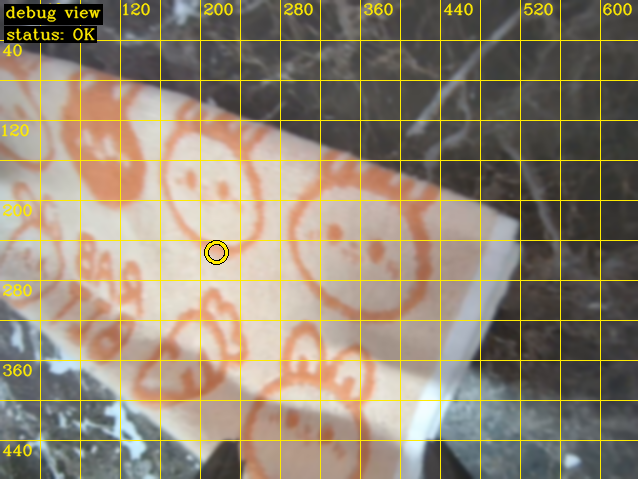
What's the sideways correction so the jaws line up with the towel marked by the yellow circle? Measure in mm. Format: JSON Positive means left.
{"left_mm": 43}
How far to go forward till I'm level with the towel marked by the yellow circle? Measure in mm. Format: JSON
{"value_mm": 60}
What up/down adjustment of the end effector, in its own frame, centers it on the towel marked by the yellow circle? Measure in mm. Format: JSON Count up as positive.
{"up_mm": 33}
